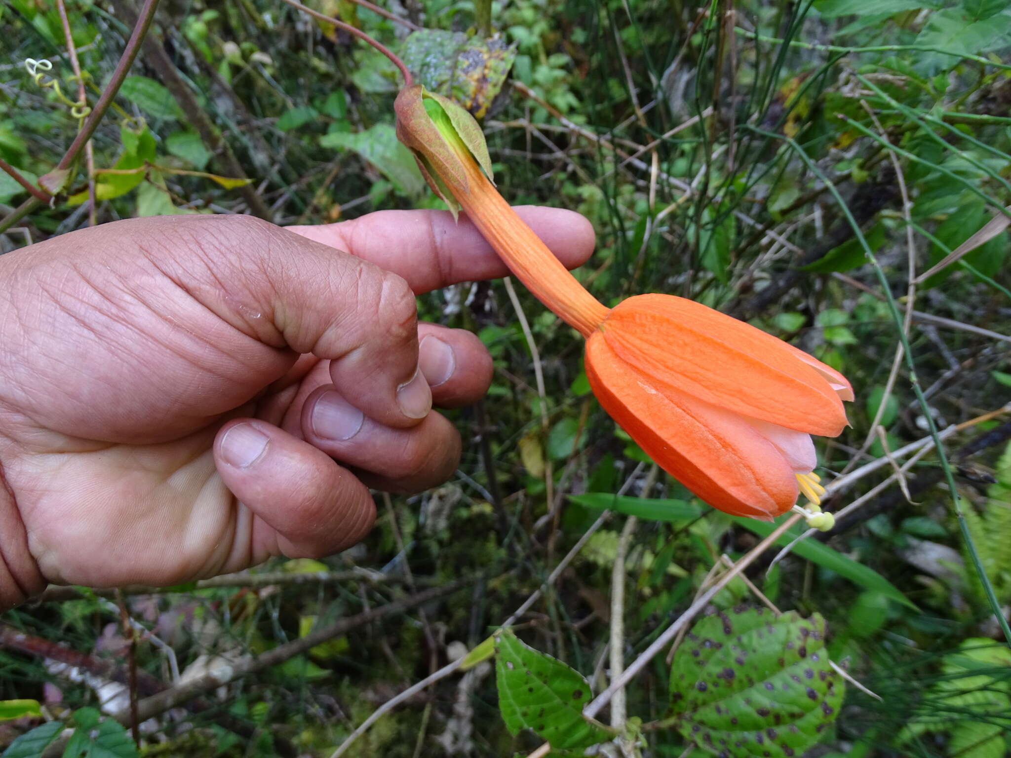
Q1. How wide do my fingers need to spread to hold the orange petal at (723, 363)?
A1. I'd put it at 2.0 centimeters.

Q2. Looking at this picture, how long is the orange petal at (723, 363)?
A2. close to 5.9 centimeters

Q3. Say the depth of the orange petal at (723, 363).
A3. It's 15.1 centimeters away.

